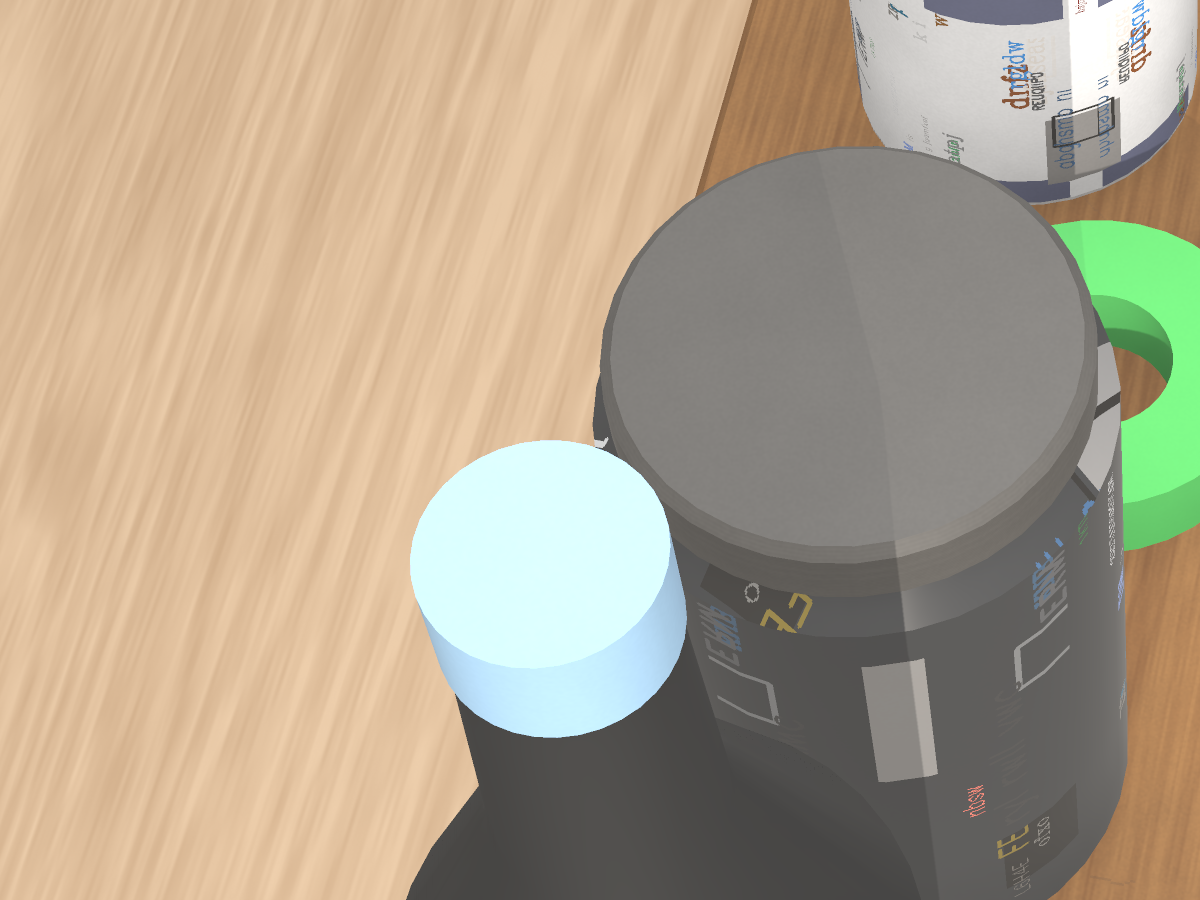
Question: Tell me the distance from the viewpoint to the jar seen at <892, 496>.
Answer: 59.5 cm

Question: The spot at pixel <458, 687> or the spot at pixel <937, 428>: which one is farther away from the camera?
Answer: the spot at pixel <937, 428>

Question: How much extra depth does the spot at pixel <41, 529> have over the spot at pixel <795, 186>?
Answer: 109.0 cm

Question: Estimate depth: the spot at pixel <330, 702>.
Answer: 165.1 cm

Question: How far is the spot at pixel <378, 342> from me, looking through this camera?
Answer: 174.9 cm

